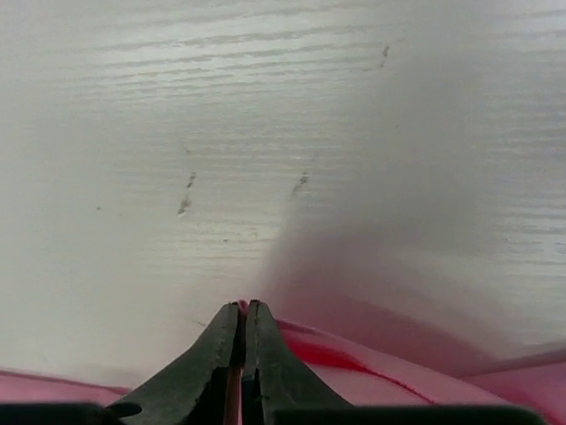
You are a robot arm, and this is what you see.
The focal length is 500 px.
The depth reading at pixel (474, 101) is 143 millimetres.
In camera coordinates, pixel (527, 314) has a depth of 162 millimetres.
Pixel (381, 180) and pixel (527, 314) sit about 65 millimetres from each other.
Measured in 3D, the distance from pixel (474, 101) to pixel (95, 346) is 185 millimetres.
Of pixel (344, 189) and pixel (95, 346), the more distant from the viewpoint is pixel (95, 346).
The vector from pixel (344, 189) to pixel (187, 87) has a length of 61 millimetres.
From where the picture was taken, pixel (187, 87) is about 164 millimetres away.
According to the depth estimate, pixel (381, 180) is 158 millimetres from the camera.
